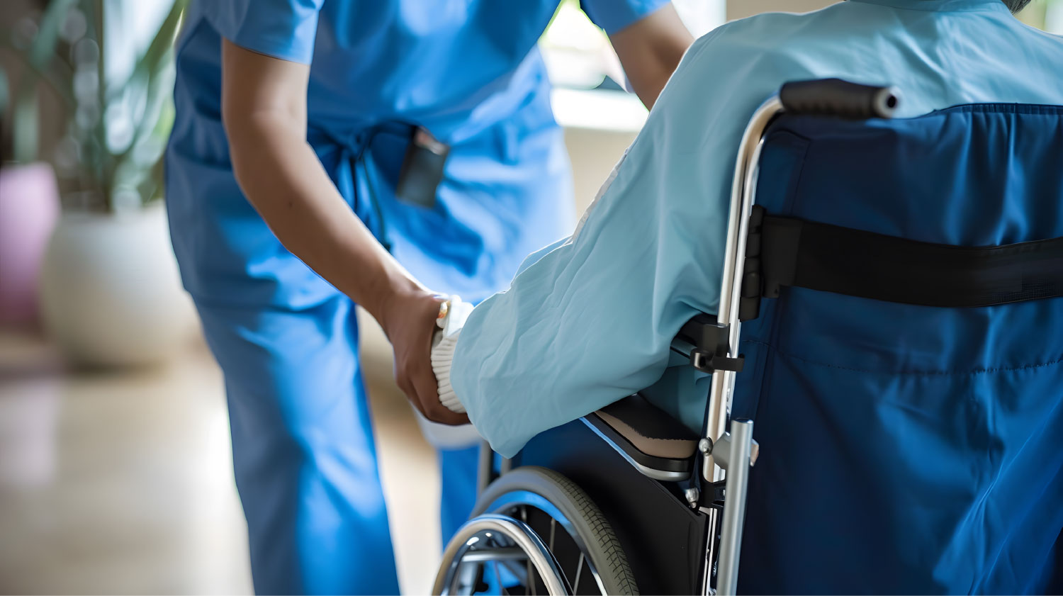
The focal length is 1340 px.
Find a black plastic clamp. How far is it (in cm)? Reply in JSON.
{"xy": [710, 345], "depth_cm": 137.6}
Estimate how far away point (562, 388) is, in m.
1.57
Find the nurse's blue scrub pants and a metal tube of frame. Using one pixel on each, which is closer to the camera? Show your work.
Nurse's blue scrub pants: pixel (312, 451), depth ≈ 219.5 cm
Metal tube of frame: pixel (737, 268), depth ≈ 135.8 cm
Depths: 135.8 < 219.5
Answer: metal tube of frame
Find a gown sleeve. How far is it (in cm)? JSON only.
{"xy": [609, 276], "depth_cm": 149.3}
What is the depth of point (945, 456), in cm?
142.6
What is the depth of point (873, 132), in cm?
133.7
